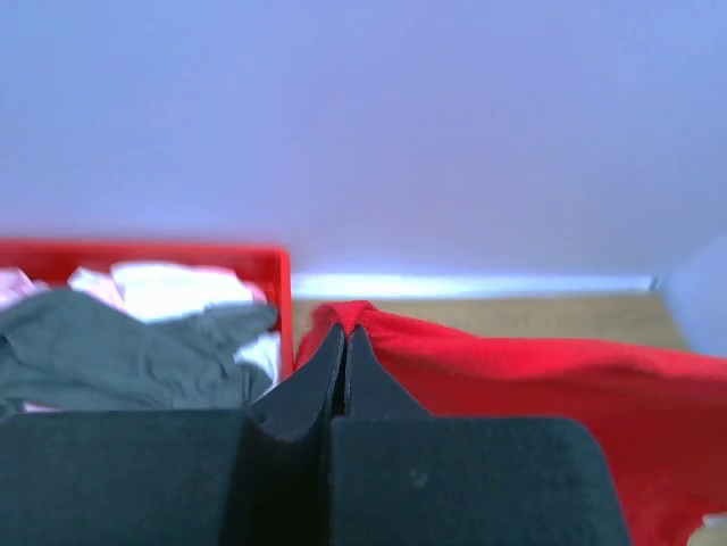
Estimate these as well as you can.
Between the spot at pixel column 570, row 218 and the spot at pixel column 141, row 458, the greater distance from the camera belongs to the spot at pixel column 570, row 218.
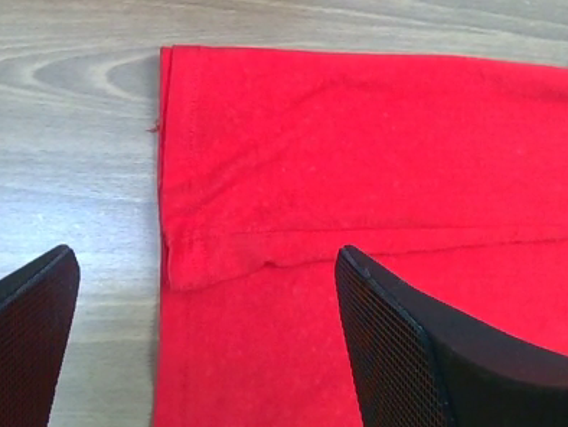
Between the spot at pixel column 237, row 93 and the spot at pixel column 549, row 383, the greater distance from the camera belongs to the spot at pixel column 237, row 93.
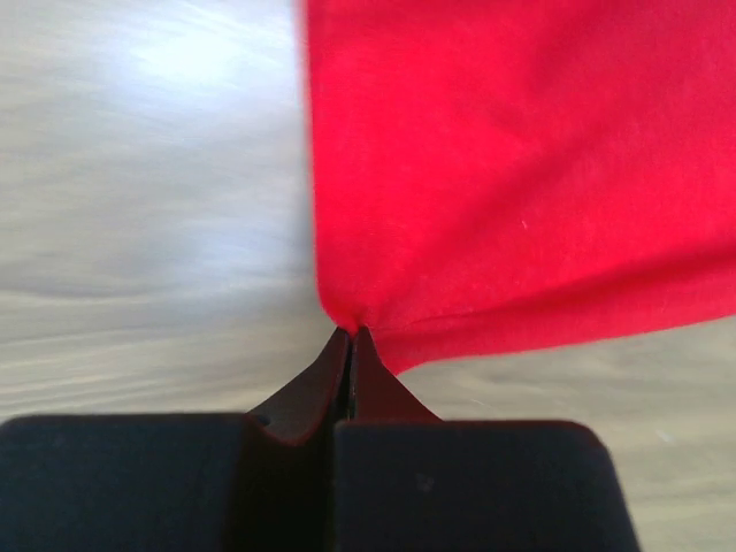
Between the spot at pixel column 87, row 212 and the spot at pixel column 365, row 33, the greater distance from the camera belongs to the spot at pixel column 87, row 212.
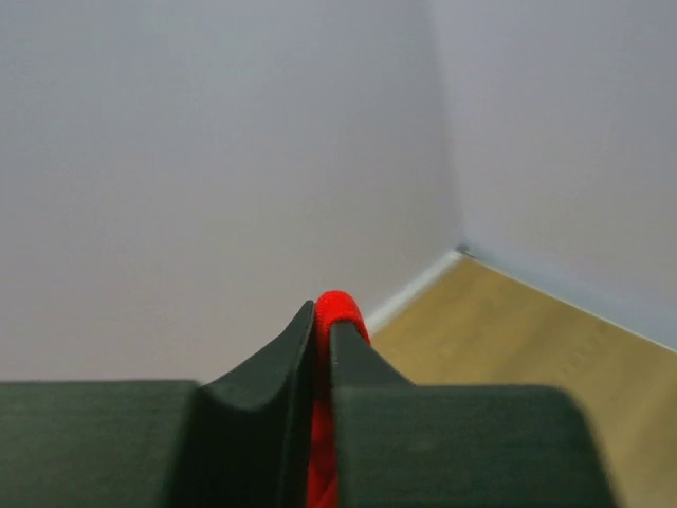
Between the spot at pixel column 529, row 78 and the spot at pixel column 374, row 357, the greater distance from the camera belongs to the spot at pixel column 529, row 78.
